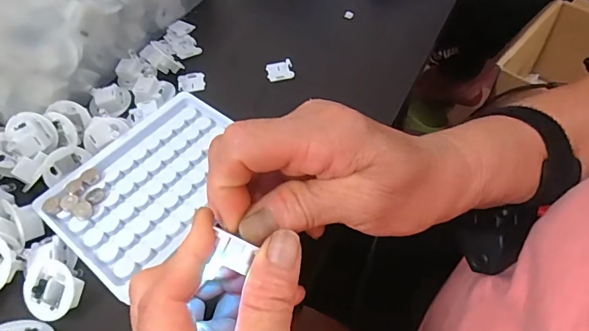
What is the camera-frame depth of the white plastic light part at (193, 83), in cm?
36.1
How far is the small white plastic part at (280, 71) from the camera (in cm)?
36.4
